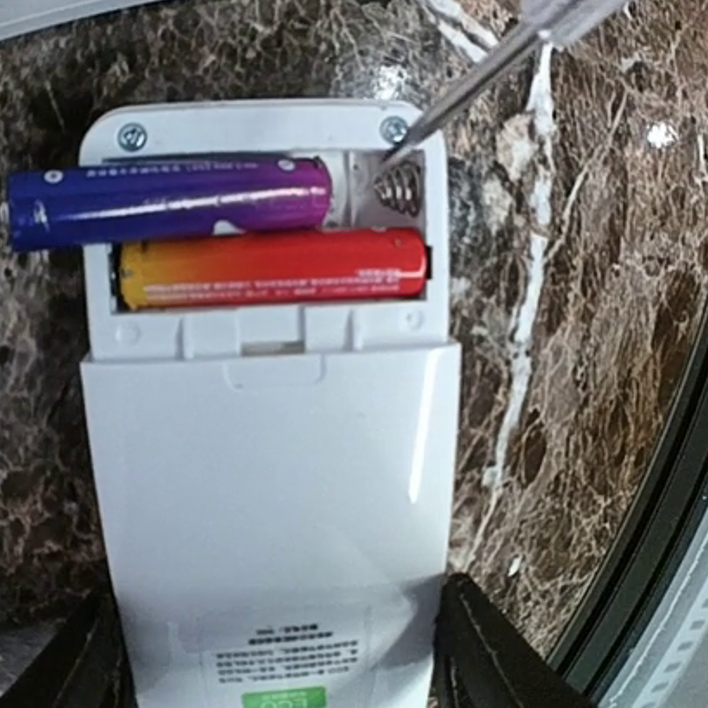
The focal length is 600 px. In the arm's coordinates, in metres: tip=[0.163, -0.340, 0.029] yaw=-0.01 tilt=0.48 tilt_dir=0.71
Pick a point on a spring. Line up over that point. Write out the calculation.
Spring: pixel (399, 189)
Spot straight below the gripper: (285, 609)
Error right in the image ≈ 0.016 m
Error up in the image ≈ 0.070 m
Image right, in the arm's axes = (cos(yaw), sin(yaw)) = (cos(-0.01), sin(-0.01)) = (1.000, -0.010)
Image up, in the arm's axes = (-sin(yaw), cos(yaw)) = (0.010, 1.000)
Move = error right × image right + error up × image up = 0.016 × (1.000, -0.010) + 0.070 × (0.010, 1.000) = (0.017, 0.070) m
Goal = tip + move = (0.163, -0.340) + (0.017, 0.070) = (0.180, -0.270) m
Length of the move = √(0.017² + 0.070²) = 0.072 m
Lined up before moving (within 0.02 m)? 0.072 ≥ 0.02, so no
